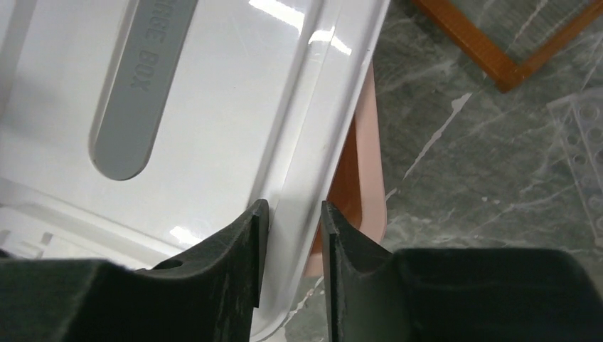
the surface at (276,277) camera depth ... 14.4 cm
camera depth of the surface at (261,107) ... 15.0 cm
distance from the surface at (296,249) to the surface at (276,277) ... 1.6 cm
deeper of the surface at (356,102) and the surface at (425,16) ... The surface at (425,16)
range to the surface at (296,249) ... 14.3 cm
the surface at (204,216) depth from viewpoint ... 15.5 cm
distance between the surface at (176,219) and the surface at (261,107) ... 7.2 cm
